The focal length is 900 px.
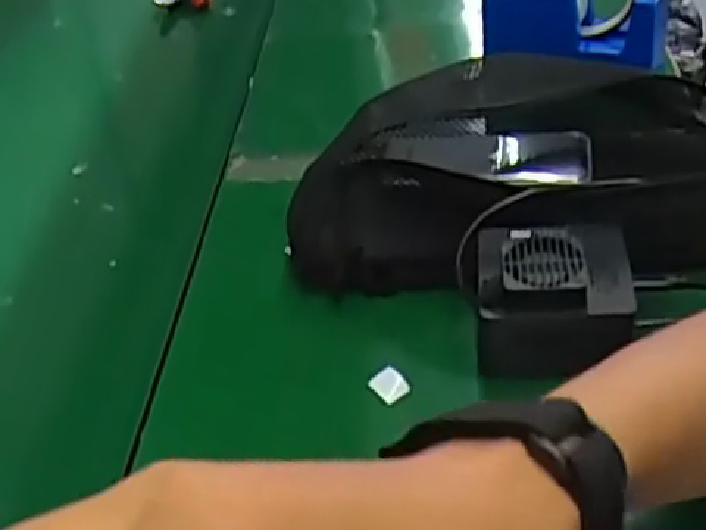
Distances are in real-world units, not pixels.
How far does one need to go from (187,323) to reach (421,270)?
5.43 inches

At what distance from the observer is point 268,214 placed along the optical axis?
57.3cm

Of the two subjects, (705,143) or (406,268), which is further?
(705,143)

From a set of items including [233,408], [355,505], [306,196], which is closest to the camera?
[355,505]

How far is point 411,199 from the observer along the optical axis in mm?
511

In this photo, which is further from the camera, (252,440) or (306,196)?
(306,196)

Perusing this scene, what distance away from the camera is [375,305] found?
52.4 cm

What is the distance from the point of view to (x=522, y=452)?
226 millimetres

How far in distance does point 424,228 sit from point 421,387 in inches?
3.78

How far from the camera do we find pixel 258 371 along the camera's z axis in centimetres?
47.8

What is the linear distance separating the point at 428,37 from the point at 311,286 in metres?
0.446

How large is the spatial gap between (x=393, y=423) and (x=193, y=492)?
1.004 ft

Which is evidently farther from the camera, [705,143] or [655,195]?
[705,143]

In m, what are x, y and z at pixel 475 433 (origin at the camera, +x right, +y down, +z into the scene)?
(0.033, 0.045, 0.241)

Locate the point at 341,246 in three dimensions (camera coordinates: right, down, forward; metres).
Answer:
(-0.006, -0.011, 0.527)

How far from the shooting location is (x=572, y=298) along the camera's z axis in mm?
437

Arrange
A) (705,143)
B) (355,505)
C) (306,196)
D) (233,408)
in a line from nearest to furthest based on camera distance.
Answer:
(355,505)
(233,408)
(306,196)
(705,143)

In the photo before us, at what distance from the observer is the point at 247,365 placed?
47.8 centimetres

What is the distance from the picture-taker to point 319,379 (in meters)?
0.477

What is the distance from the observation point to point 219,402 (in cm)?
48.5

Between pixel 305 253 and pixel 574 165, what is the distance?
7.13 inches

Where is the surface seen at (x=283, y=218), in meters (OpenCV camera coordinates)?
(-0.043, -0.029, 0.555)

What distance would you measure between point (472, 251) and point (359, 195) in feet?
0.242
